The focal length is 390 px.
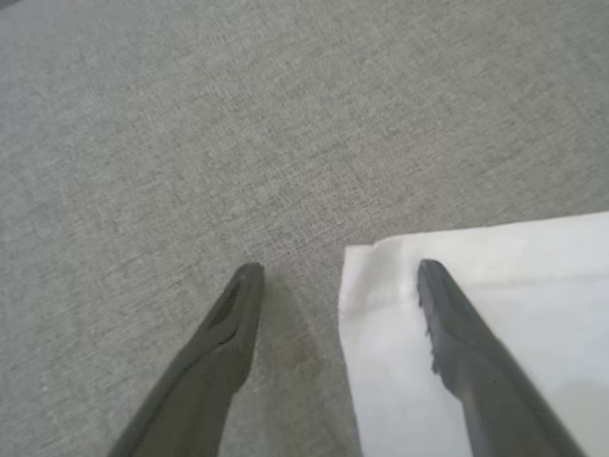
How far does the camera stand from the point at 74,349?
10.9cm

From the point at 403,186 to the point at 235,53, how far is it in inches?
2.85

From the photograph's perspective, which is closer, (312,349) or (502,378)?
(502,378)

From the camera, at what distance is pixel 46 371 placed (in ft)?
0.356

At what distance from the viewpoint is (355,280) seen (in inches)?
4.12

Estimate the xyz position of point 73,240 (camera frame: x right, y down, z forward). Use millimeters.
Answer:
(-67, 3, 119)

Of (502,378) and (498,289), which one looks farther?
(498,289)

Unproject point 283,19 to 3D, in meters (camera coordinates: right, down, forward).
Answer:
(-0.007, -0.071, 0.136)

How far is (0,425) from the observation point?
10.6cm

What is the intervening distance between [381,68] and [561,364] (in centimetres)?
10.0

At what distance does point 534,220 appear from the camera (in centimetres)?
10.4

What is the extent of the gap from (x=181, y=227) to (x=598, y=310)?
115mm

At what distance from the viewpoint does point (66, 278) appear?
11.6cm

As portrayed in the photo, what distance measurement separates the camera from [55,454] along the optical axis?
0.102 m

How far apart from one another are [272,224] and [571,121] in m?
0.094

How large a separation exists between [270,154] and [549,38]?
0.320 feet

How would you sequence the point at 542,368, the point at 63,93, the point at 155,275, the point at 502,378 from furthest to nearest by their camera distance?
the point at 63,93
the point at 155,275
the point at 542,368
the point at 502,378

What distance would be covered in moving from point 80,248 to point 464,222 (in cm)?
11.0

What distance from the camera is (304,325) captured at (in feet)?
0.339

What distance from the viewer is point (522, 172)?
0.108 m

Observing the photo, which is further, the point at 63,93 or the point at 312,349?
the point at 63,93

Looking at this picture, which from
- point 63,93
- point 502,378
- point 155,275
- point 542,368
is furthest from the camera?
point 63,93

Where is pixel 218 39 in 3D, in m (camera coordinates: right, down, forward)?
(-0.029, -0.064, 0.137)
